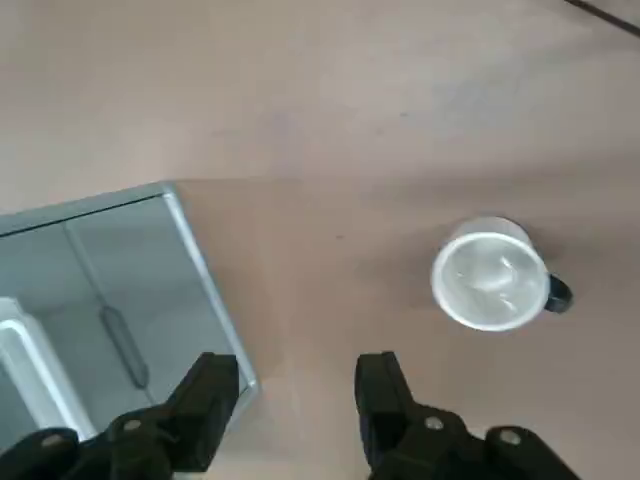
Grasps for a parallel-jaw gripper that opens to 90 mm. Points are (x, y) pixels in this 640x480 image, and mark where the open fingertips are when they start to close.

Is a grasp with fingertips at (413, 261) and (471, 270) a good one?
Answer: Yes

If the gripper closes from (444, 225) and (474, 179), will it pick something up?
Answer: No

